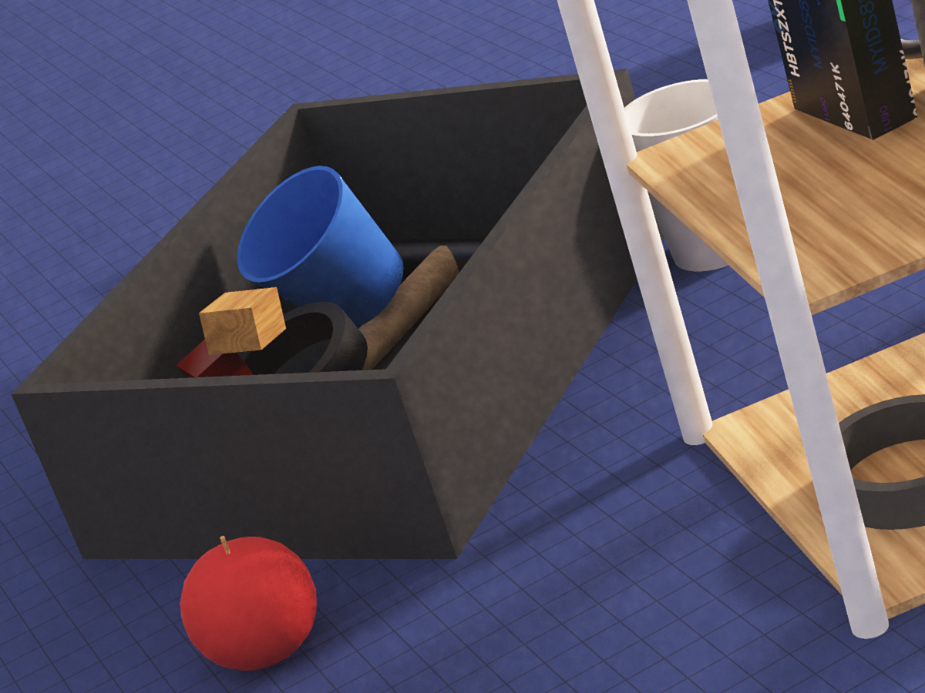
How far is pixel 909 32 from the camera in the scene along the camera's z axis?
1793mm

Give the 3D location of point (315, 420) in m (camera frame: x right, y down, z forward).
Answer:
(-0.081, 0.041, 1.317)

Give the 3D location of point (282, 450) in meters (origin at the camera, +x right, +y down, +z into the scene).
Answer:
(-0.101, 0.058, 1.339)

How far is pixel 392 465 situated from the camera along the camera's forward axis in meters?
1.313

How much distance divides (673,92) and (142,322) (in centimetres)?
37.6

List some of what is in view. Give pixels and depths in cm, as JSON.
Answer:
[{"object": "block", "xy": [242, 321], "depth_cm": 142.6}]

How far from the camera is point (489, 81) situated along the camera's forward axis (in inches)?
76.95

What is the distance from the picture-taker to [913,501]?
1.213 metres

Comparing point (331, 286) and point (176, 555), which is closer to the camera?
point (176, 555)

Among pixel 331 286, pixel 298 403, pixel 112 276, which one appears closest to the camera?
pixel 298 403

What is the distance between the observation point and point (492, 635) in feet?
4.121

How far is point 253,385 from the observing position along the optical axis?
1321 mm

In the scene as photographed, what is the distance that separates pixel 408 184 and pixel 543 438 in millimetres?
317

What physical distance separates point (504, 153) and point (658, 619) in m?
0.492

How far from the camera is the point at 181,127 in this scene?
206.9 centimetres

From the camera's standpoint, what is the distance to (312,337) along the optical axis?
1503mm

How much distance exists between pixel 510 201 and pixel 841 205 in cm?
50.6

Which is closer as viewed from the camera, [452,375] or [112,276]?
[452,375]
